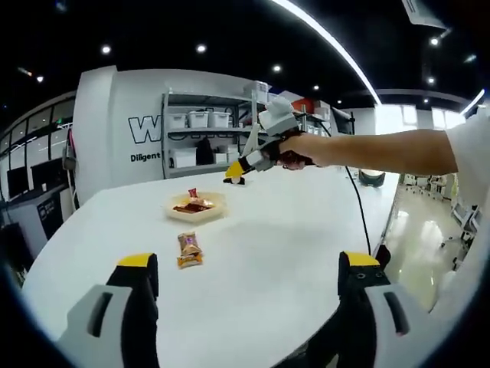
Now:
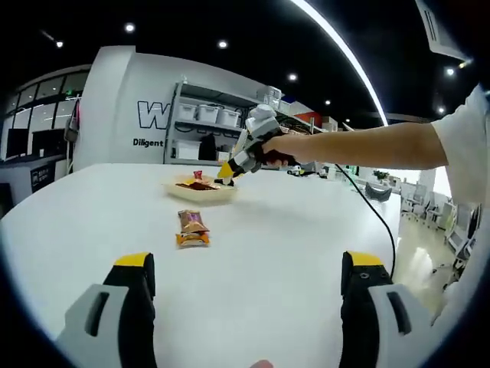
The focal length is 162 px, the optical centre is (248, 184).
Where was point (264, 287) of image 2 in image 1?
[242, 294]
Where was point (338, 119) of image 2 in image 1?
[330, 102]
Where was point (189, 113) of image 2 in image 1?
[180, 122]
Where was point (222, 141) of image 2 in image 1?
[217, 142]
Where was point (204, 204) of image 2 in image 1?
[200, 223]
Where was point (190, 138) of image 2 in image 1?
[185, 145]
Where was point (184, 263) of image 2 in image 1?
[185, 280]
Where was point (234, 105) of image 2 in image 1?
[224, 105]
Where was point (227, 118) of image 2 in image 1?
[217, 120]
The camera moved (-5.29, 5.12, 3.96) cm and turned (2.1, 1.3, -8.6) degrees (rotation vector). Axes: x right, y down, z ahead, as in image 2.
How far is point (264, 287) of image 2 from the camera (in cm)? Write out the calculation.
In image 1: (242, 294)
Lens distortion: too large to triangulate
Depth ≈ 14.6 cm
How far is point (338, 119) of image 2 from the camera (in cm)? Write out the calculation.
In image 1: (330, 102)
Lens distortion: too large to triangulate
Depth ≈ 451.0 cm
